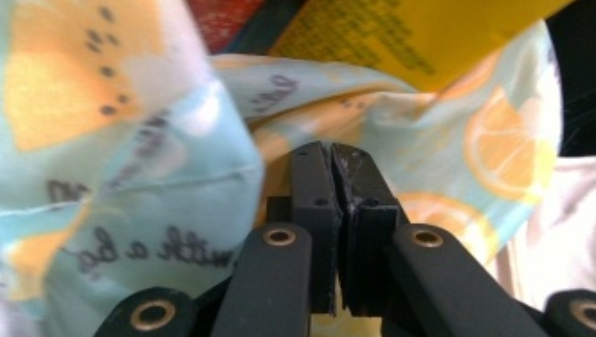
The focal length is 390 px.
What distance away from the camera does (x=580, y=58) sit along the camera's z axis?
1.264 feet

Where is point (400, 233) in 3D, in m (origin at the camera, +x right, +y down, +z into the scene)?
(0.019, 0.012, 0.071)

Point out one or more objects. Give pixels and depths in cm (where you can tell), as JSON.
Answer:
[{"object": "yellow box", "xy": [436, 9], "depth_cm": 8.6}, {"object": "cloth", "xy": [130, 199]}]

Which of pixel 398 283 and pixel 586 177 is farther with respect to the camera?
pixel 586 177

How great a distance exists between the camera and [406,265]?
0.06 meters

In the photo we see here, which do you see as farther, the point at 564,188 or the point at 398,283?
the point at 564,188

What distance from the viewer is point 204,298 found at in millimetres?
63

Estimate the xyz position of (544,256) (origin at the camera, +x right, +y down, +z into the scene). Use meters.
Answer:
(0.131, 0.047, 0.210)

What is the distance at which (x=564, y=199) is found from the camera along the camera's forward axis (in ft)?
0.80

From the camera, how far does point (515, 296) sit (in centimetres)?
19.6

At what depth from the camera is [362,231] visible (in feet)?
0.24

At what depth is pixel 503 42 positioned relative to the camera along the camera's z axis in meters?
0.09

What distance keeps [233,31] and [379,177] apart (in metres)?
0.06

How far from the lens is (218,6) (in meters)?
0.10

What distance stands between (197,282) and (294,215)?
24mm

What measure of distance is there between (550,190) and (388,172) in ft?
0.67

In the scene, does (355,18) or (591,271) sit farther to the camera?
(591,271)
